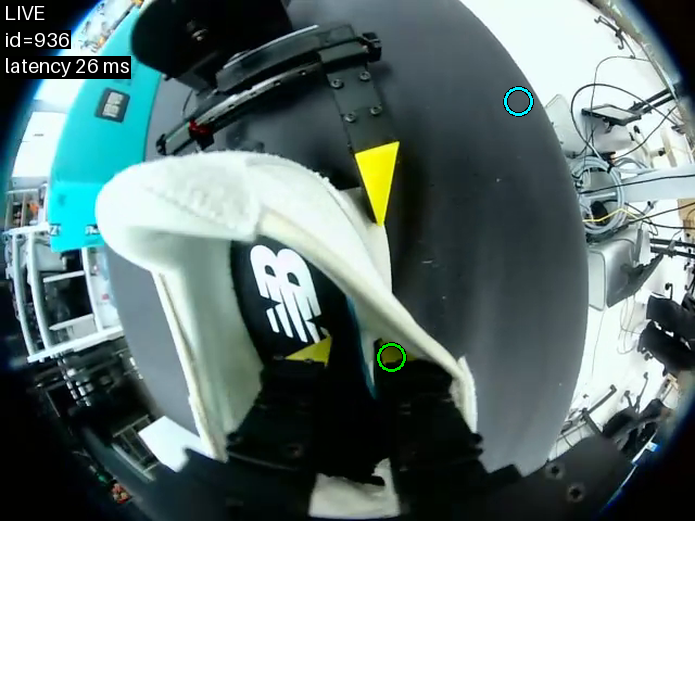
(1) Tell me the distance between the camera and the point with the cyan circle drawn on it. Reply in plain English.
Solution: Depth: 9.7 cm.
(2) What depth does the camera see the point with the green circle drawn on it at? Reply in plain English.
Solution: 8.7 cm, roughly.
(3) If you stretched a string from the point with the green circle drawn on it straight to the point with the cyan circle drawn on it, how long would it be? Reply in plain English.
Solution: 17.7 cm
